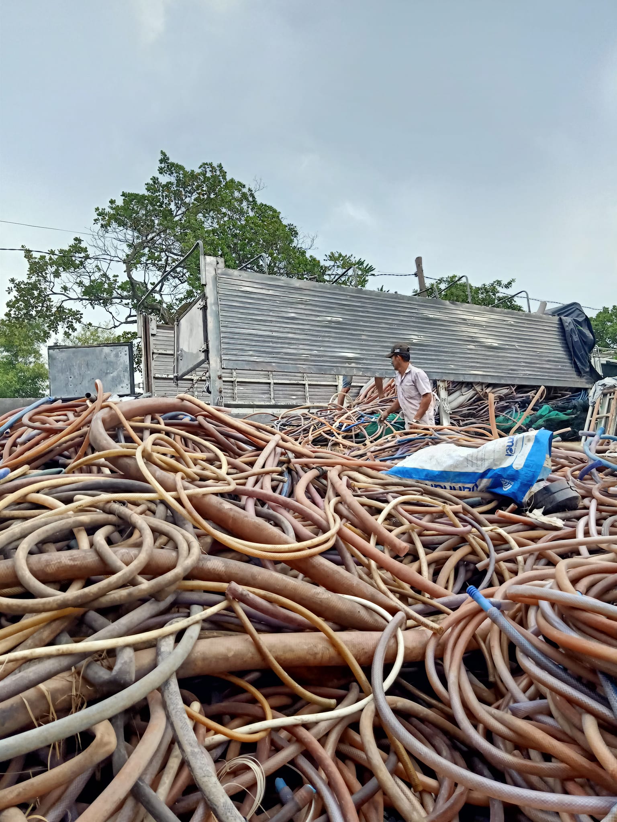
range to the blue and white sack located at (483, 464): 111.8in.
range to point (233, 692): 68.9in.
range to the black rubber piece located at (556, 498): 105.7in.
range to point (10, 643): 59.6in.
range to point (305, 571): 77.6in.
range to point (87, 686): 58.1in.
